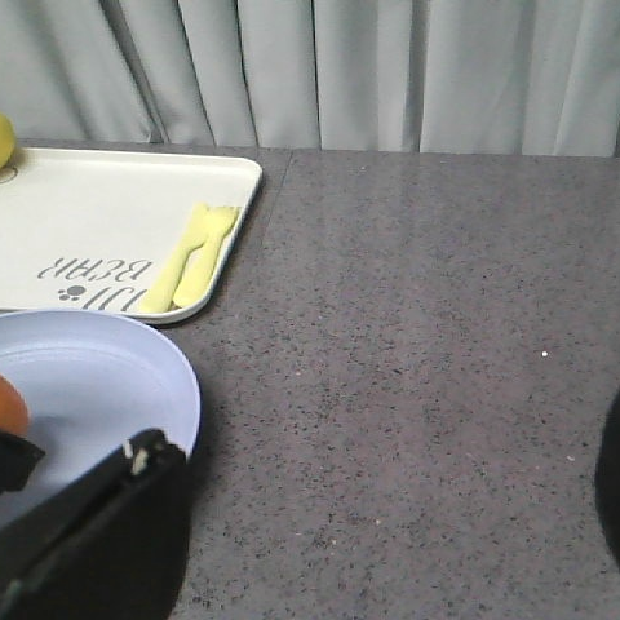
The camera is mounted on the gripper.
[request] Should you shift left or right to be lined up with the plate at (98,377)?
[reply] left
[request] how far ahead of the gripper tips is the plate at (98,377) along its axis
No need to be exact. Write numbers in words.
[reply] twenty-seven centimetres
